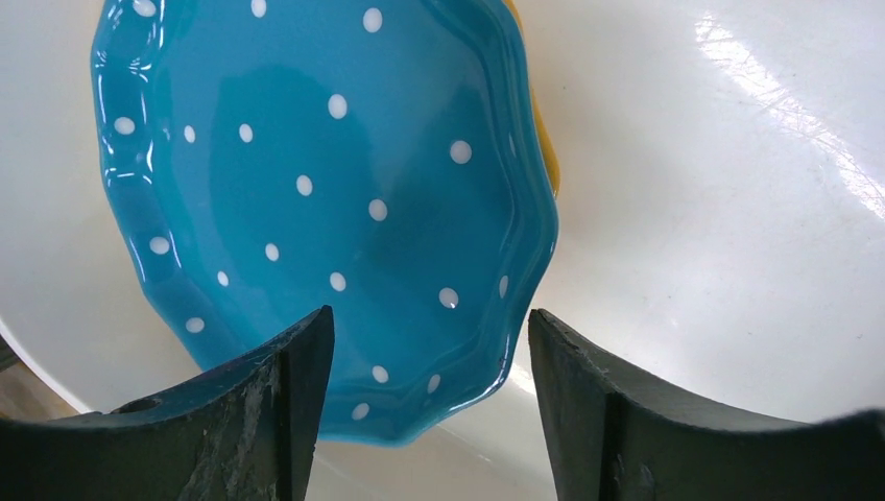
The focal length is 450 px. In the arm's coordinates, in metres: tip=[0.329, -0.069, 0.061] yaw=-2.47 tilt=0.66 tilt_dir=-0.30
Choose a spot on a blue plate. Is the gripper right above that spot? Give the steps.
Blue plate: pixel (324, 176)
Spot straight below the gripper: (440, 306)
Error right in the image: about -0.047 m
Error up in the image: about 0.041 m
Image right, in the arm's axes = (cos(yaw), sin(yaw)) = (cos(-2.47), sin(-2.47)) = (-0.783, -0.622)
Image up, in the arm's axes = (-sin(yaw), cos(yaw)) = (0.622, -0.783)
Move = error right * image right + error up * image up = -0.047 * (-0.783, -0.622) + 0.041 * (0.622, -0.783) = (0.062, -0.003) m
New position = tip + move = (0.329, -0.069) + (0.062, -0.003) = (0.391, -0.072) m
Distance to move = sqrt(0.062^2 + (-0.003)^2) = 0.062 m
Lined up (within 0.02 m)? 0.062 >= 0.02, so no
